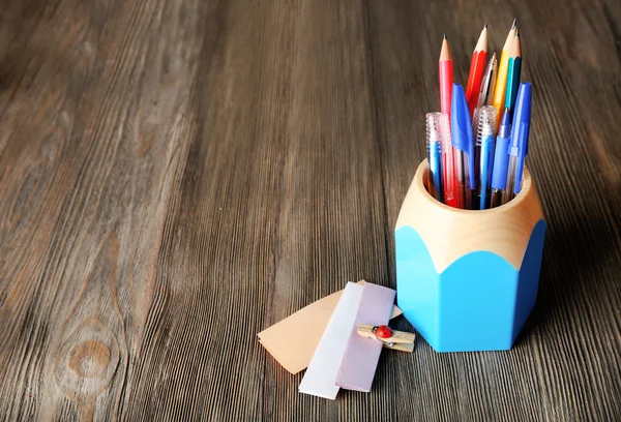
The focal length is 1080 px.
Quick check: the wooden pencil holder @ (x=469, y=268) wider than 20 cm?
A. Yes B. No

B

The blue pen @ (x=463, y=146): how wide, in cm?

1.1 cm

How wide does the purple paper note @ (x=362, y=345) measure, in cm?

1.9 cm

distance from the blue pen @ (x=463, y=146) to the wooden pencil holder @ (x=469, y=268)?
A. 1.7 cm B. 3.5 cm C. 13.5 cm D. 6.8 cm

D

